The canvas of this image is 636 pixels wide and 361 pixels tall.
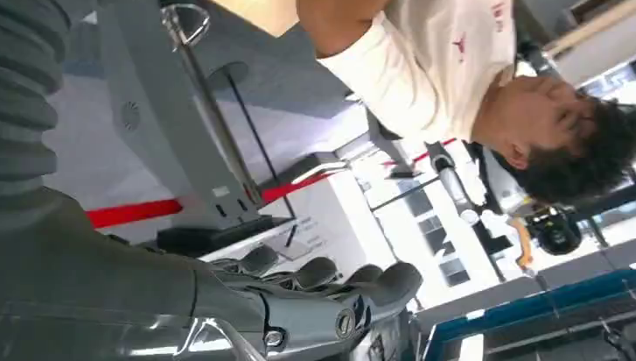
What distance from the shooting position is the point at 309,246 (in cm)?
544.0

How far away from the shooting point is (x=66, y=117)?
1.876 metres

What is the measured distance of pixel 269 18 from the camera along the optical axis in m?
0.650

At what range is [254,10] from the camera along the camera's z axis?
607 millimetres
